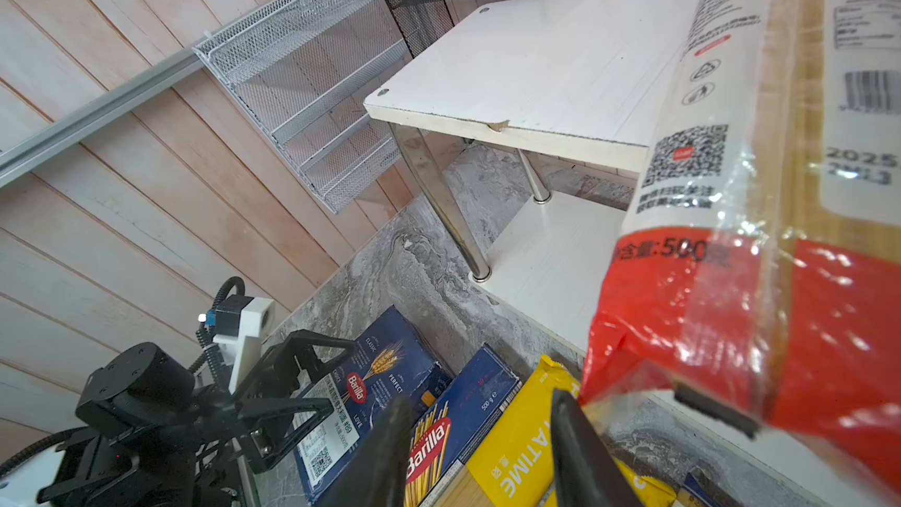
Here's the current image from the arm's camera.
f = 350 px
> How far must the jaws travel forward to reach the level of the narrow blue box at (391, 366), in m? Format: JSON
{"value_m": 0.268}
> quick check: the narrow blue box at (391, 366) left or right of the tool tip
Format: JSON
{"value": "left"}
